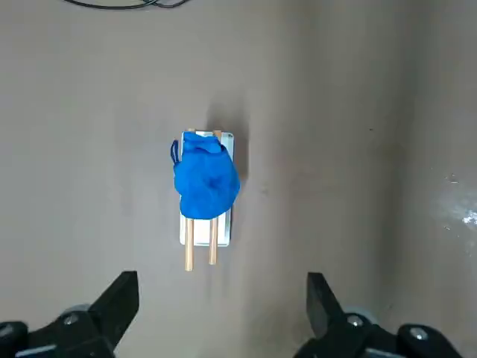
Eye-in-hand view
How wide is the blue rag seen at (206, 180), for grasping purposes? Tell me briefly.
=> The physical width of the blue rag seen at (206, 180) comes out to 9.9 centimetres.
